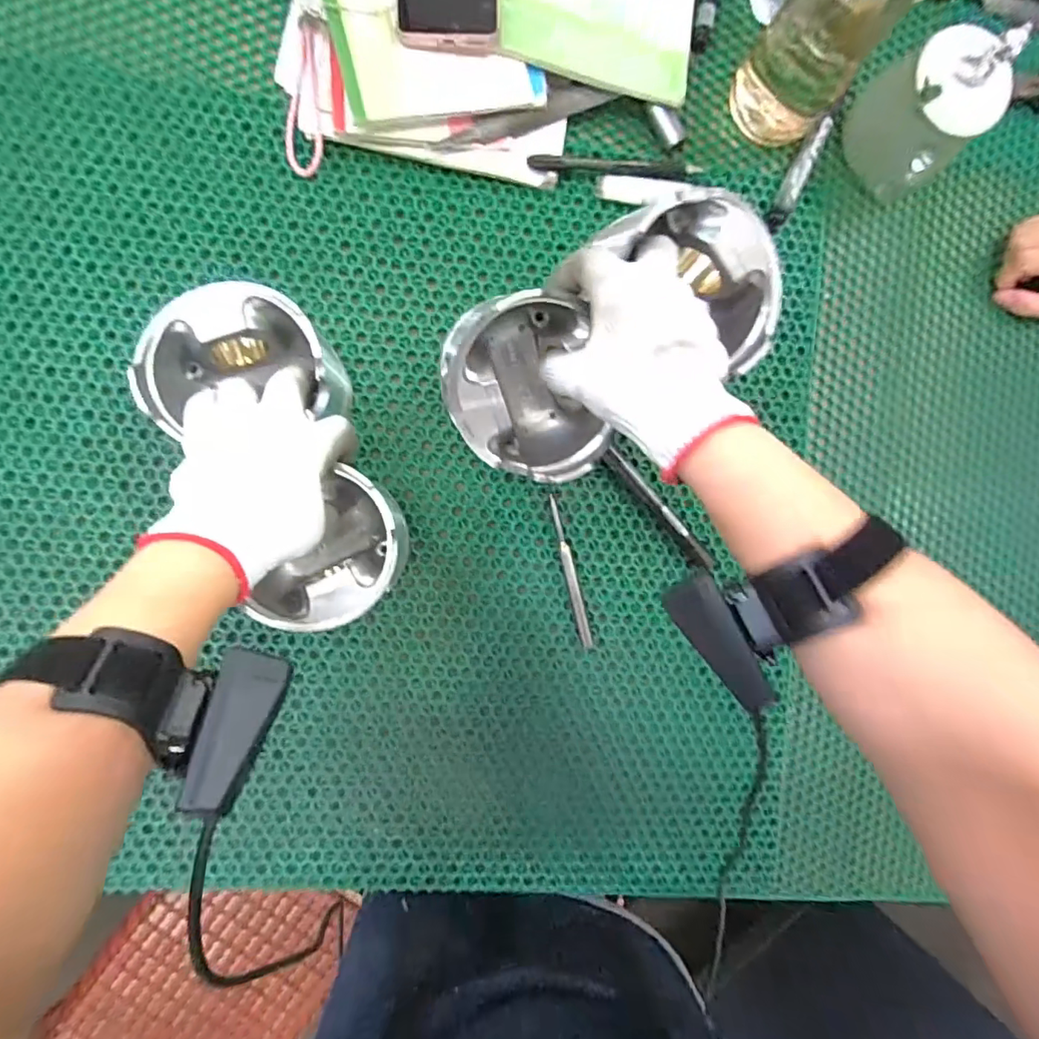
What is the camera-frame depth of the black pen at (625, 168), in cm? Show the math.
Opposite edges: (527, 164), (701, 171)
Real size across the view ≈ 14.7 cm
Size in pixels = √((701 - 527)² + (171 - 164)²) = 174 px
Focal length ≈ 530 px
Distance = focal length × real size / size in pixels = 530 × 14.7 / 174 = 44.8 cm
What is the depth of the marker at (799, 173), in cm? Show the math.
Opposite edges: (830, 113), (770, 230)
Real size across the view ≈ 11.6 cm
Size in pixels = √((830 - 770)² + (230 - 113)²) = 131 px
Distance = focal length × real size / size in pixels = 530 × 11.6 / 131 = 46.9 cm
